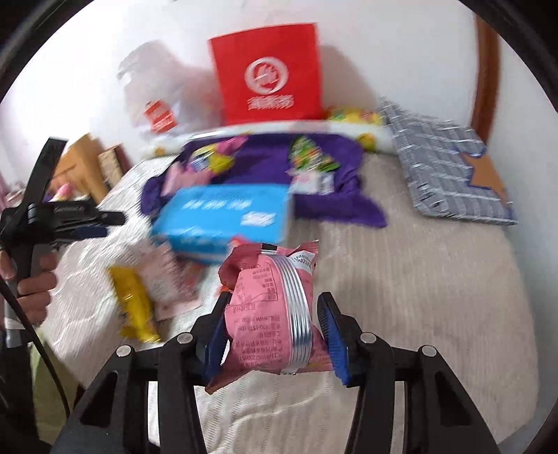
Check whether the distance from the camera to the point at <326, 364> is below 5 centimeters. no
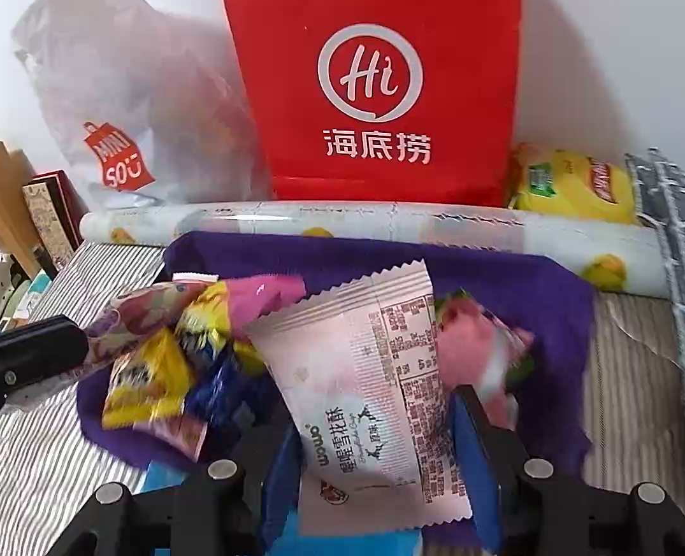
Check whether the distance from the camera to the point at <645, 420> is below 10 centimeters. no
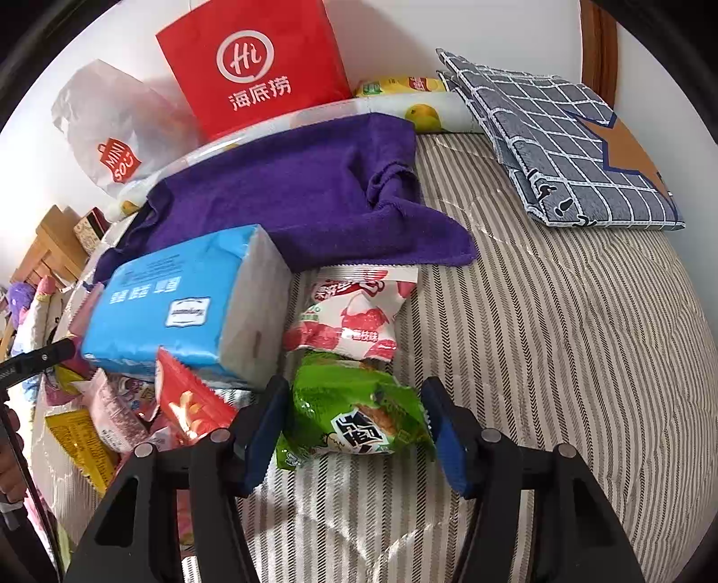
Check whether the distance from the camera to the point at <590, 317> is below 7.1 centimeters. no
